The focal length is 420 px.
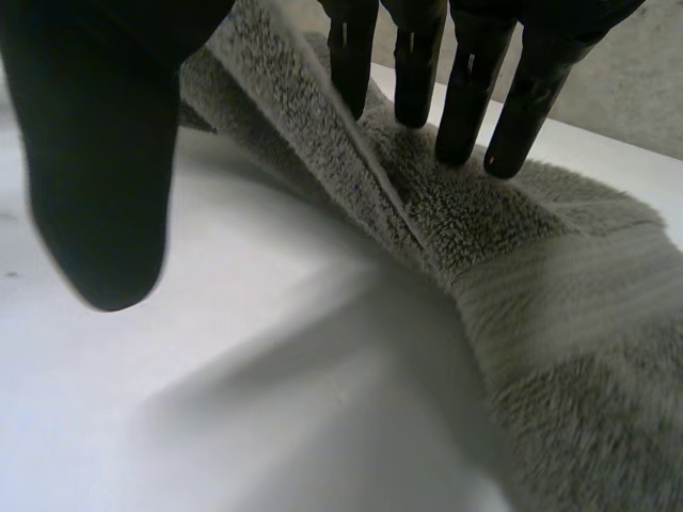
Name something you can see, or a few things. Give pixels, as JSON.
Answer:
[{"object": "towel", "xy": [555, 277]}]

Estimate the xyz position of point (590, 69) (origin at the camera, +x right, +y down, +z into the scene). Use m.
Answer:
(0.353, -0.255, 0.580)

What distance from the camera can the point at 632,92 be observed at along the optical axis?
55.9 cm

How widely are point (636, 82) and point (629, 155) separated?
0.10 meters

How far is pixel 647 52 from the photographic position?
1.757 ft

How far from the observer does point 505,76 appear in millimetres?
652

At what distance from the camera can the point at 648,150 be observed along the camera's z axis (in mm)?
563

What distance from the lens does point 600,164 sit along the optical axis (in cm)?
51.4

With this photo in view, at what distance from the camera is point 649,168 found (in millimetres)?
519

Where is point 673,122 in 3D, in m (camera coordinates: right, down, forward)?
(0.437, -0.170, 0.542)

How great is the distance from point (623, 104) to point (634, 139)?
5.0 cm

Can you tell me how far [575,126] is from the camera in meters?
0.61

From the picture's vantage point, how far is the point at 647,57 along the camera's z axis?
0.54 m
